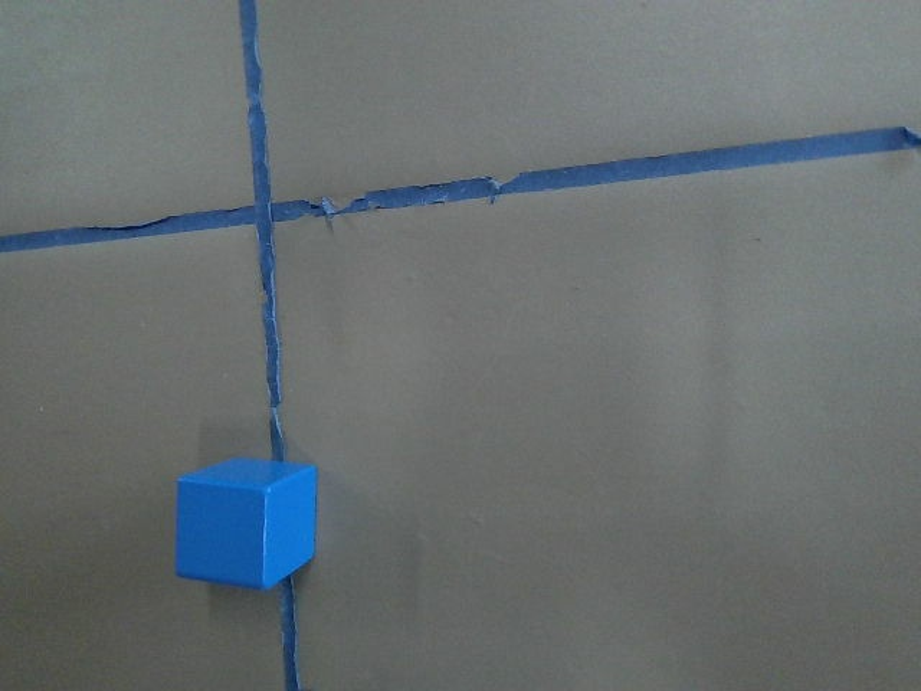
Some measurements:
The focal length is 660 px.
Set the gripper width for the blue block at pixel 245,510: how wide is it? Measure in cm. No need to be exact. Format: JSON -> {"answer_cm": 7}
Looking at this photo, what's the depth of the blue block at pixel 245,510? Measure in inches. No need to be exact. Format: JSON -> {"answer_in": 12}
